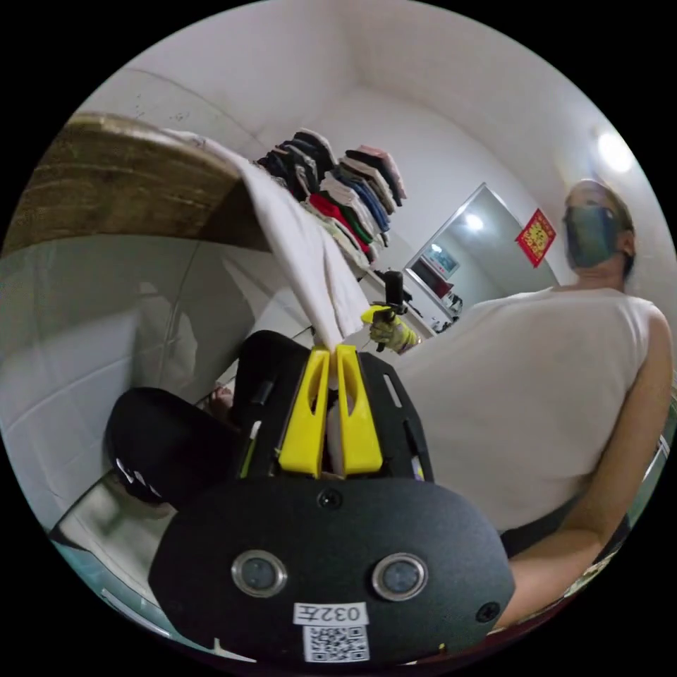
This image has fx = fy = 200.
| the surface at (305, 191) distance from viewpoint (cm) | 91 |
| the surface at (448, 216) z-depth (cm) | 158 |
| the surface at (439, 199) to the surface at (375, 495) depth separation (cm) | 149 |
